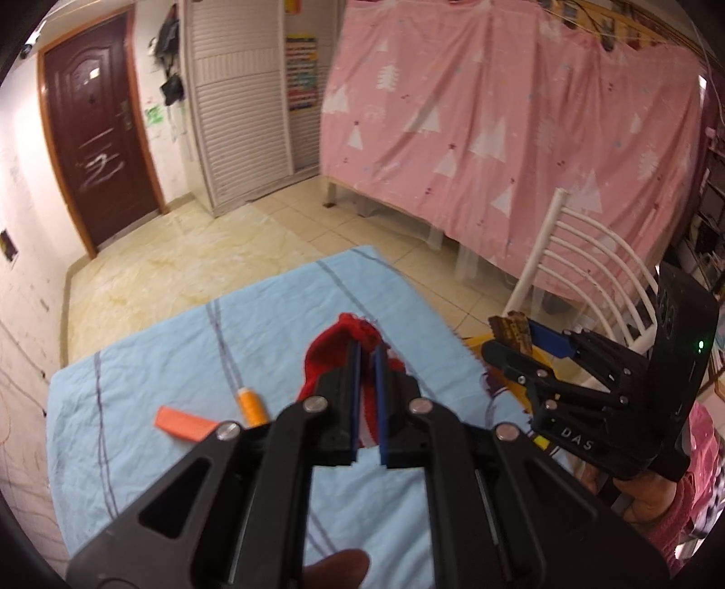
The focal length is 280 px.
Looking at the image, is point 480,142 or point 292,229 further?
point 292,229

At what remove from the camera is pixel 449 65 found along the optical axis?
3.236 ft

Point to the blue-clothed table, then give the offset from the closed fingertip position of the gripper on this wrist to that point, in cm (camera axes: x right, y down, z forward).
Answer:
(181, 354), offset (-21.7, 4.4, 13.9)

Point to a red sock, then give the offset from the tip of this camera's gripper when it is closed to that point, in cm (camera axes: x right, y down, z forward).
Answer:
[338,345], offset (-1.3, -0.6, 0.1)

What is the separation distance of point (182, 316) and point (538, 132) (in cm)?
136.3

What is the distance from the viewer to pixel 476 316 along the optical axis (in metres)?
1.310

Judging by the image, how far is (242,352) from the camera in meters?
0.282

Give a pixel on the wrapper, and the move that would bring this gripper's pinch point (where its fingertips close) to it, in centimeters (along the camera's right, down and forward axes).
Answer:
[510,329], offset (9.9, -0.6, 4.1)

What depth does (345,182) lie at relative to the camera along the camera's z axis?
1720 millimetres

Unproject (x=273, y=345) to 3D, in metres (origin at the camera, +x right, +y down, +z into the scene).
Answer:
(-0.103, 0.065, 0.292)

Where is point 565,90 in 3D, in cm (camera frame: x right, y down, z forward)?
(84.7, -83.7, 73.0)

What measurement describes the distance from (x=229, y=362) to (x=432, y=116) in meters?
1.394

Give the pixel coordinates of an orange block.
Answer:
[184,422]

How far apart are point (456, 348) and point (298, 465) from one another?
0.270m

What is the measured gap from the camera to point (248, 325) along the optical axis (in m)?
0.308

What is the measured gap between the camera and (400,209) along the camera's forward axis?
1.524 meters

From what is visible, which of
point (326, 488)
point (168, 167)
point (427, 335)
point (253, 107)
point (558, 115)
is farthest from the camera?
point (168, 167)

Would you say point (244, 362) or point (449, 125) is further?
point (449, 125)

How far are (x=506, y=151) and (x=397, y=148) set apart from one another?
0.593 meters

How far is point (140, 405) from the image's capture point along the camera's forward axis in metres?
0.215

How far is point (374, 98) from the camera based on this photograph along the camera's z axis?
4.298 ft
